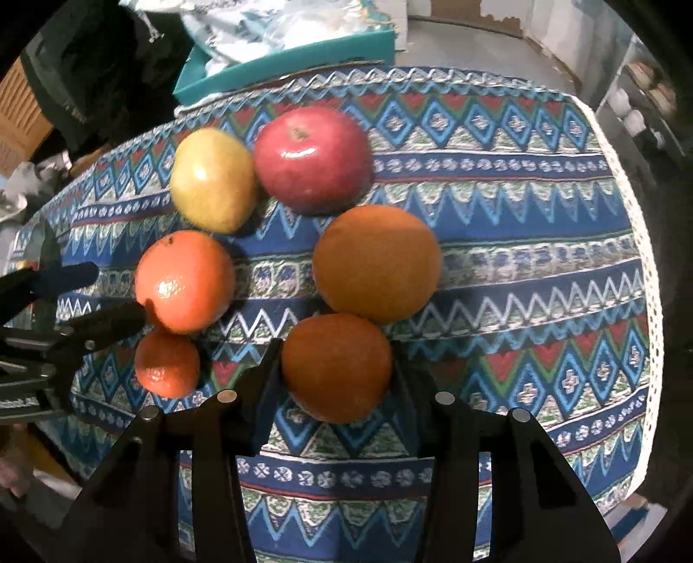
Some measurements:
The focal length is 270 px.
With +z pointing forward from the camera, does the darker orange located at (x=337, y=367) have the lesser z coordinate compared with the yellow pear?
yes
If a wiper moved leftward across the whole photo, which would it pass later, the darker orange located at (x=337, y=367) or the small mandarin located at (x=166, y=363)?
the small mandarin
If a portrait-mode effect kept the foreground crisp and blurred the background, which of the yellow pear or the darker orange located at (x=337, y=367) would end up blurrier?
the yellow pear
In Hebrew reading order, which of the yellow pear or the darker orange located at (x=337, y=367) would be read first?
the darker orange
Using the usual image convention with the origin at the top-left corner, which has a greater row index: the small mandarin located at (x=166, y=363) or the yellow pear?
the small mandarin
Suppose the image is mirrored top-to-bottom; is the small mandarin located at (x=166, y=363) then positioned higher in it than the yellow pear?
yes
